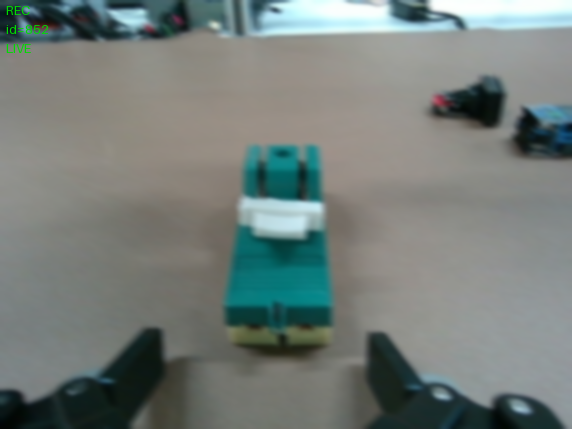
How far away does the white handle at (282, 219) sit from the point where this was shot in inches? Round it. Roughly 6 inches
